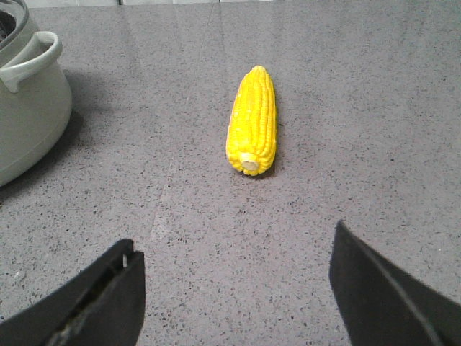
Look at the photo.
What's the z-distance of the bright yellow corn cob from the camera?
0.352 m

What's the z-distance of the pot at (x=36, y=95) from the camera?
0.354 m

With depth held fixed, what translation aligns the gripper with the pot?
left: 0.195 m; up: 0.011 m

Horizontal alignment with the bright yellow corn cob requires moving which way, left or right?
right

